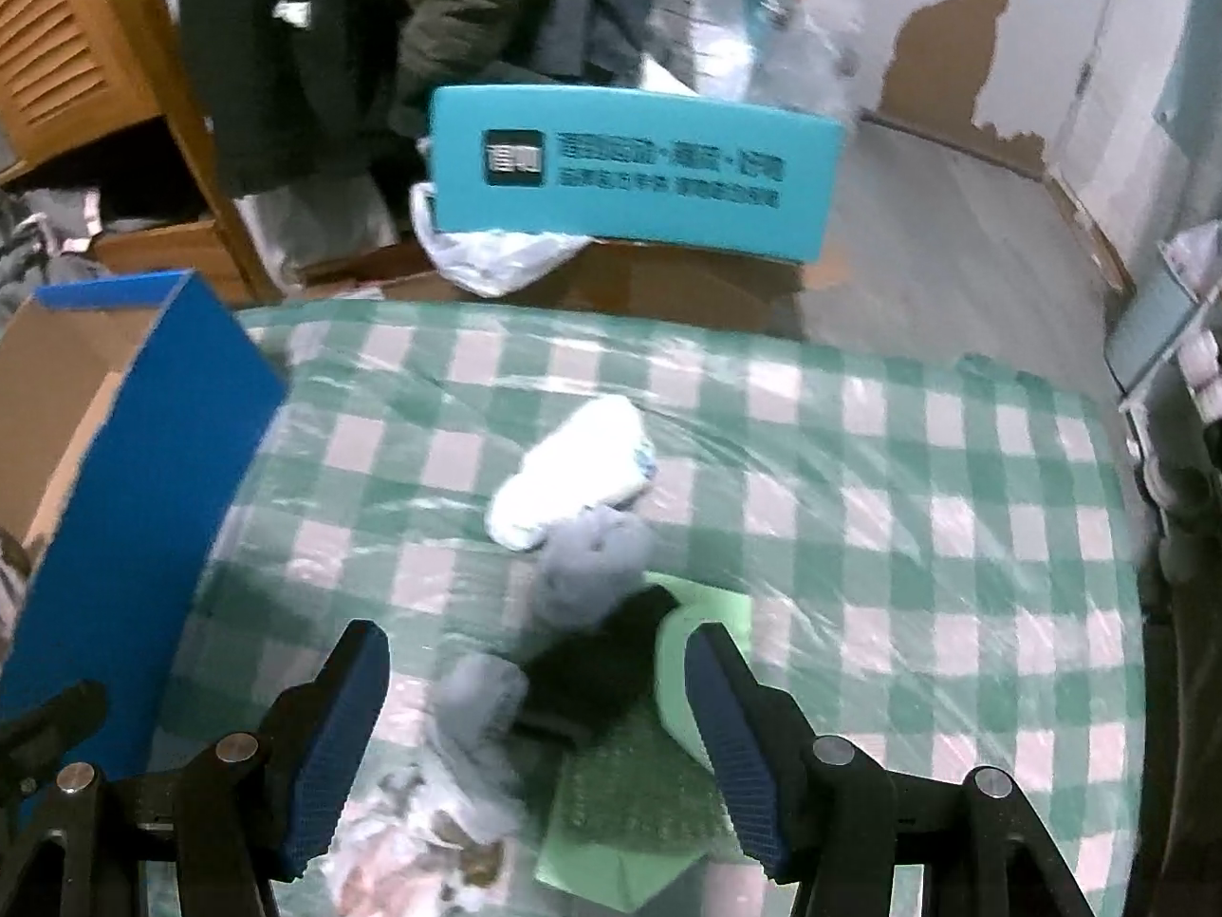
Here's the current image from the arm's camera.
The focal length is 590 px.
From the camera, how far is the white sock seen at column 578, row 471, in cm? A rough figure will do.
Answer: 28 cm
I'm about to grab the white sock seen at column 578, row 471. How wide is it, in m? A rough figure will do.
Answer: 0.04 m
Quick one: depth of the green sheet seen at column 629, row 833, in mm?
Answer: 232 mm
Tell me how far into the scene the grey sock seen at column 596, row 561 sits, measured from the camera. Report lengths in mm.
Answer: 254 mm
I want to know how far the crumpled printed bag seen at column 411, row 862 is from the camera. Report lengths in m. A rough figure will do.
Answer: 0.21 m
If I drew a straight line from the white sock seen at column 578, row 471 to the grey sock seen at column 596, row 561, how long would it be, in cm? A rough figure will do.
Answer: 5 cm
